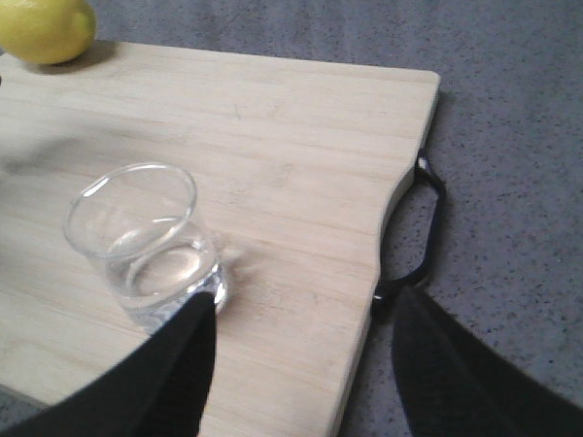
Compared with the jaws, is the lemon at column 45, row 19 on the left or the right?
Left
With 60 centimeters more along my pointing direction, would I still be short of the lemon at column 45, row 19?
No
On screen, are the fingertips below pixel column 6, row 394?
No
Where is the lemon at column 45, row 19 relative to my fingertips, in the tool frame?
Left: 19.3 centimeters, then up: 6.7 centimeters, then forward: 28.2 centimeters
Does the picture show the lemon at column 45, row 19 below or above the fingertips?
Above
